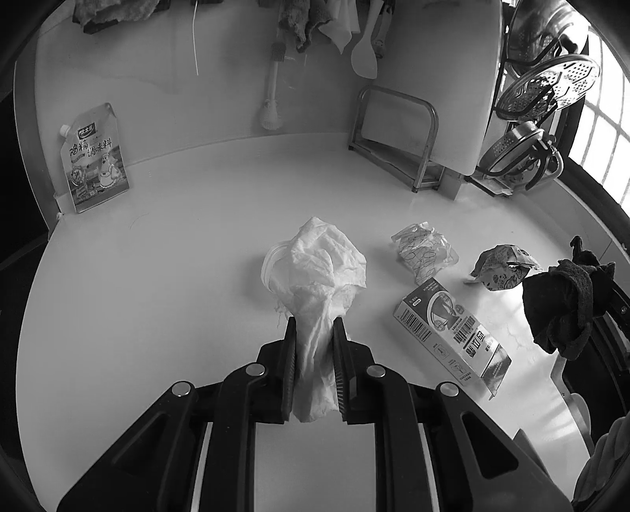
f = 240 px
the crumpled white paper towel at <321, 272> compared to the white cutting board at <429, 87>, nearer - The crumpled white paper towel
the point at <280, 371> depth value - 79 mm
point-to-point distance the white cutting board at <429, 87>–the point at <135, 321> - 529 mm
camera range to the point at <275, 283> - 133 mm
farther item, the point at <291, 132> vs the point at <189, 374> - The point at <291, 132>
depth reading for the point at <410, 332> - 199 mm
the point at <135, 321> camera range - 173 mm
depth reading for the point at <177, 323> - 181 mm
